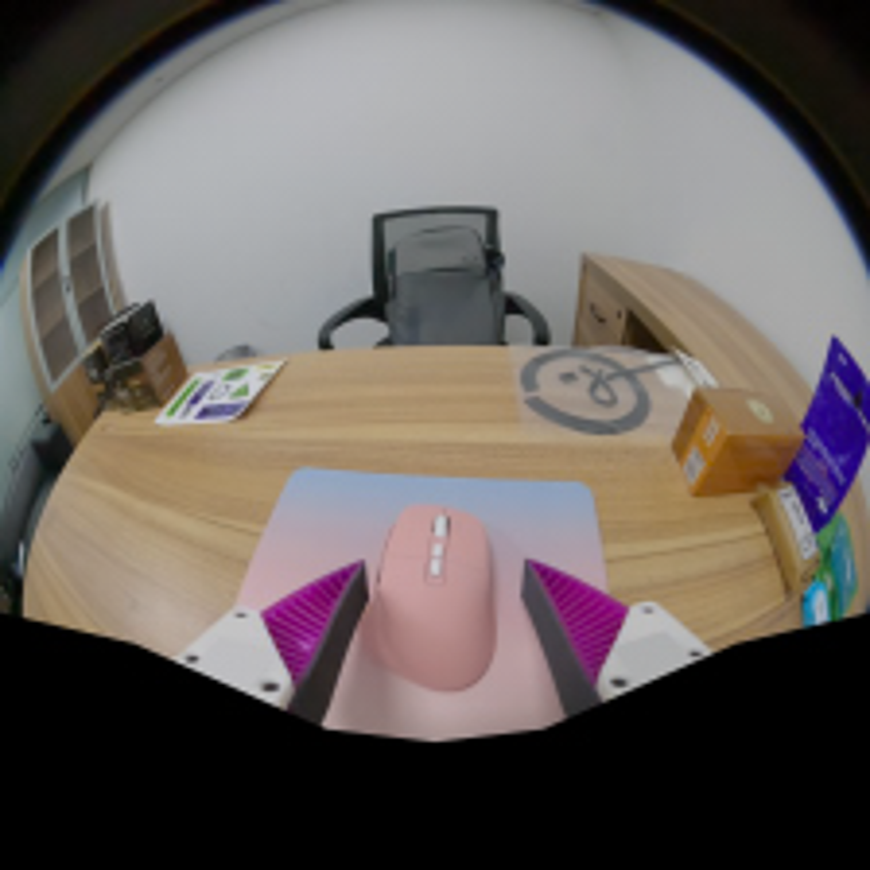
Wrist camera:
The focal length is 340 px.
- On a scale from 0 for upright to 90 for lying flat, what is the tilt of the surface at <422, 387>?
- approx. 90 deg
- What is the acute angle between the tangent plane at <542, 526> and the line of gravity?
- approx. 89 deg
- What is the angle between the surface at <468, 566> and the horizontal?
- approx. 26 deg
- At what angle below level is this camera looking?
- approx. 42 deg
